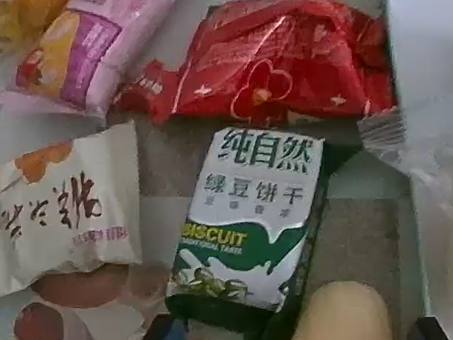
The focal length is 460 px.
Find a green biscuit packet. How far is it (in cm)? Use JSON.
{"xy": [239, 267], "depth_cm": 14.2}
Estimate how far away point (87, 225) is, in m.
0.158
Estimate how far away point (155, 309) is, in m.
0.165
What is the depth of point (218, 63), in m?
0.161
